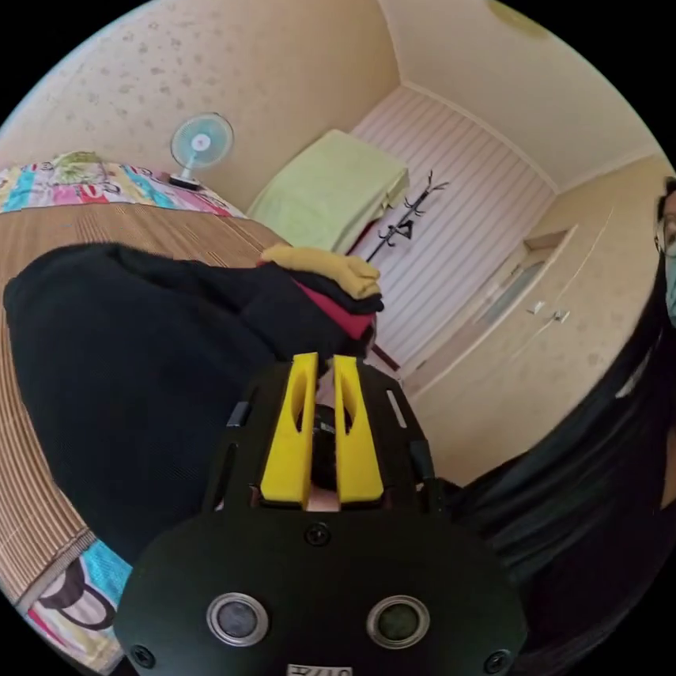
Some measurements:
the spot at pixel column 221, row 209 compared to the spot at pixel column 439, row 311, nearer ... spot at pixel column 221, row 209
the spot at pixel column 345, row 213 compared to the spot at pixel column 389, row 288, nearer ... spot at pixel column 345, row 213
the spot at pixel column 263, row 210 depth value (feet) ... 6.7
